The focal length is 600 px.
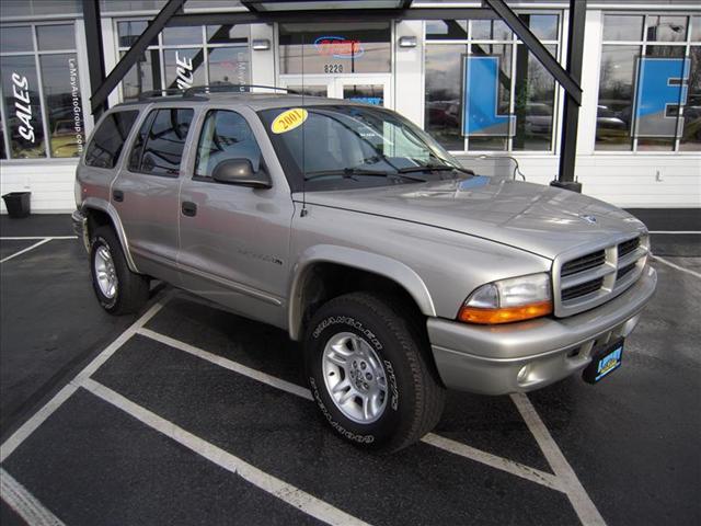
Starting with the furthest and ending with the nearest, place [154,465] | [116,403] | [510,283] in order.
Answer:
[116,403] → [154,465] → [510,283]

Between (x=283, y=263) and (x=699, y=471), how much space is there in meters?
2.50

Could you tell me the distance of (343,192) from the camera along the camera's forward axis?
3.55 metres

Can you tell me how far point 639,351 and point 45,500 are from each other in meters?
4.23

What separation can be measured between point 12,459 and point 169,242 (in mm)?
1854

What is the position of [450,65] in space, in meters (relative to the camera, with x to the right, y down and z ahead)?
(1.98, -3.91, 11.81)

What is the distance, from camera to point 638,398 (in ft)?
12.9

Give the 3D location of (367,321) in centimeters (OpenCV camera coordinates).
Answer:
(9, 30, 306)

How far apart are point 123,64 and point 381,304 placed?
7014 millimetres

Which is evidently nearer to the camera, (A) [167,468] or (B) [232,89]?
(A) [167,468]

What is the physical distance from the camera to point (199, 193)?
4160 mm

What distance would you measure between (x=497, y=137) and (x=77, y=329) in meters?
9.20

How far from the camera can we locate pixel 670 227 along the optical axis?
10.0 metres

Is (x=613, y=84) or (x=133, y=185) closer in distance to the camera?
(x=133, y=185)

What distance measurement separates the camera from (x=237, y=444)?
11.2ft

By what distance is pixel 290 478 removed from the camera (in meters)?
3.09

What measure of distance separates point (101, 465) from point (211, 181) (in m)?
1.92

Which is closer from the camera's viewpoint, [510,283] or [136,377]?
[510,283]

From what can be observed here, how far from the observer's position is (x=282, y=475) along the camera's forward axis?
3115 mm

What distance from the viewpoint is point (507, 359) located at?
266 cm

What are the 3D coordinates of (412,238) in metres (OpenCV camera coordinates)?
(0.31, -0.12, 2.97)

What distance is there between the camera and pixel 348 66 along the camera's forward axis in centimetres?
1184

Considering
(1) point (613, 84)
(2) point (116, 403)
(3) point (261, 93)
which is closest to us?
(2) point (116, 403)
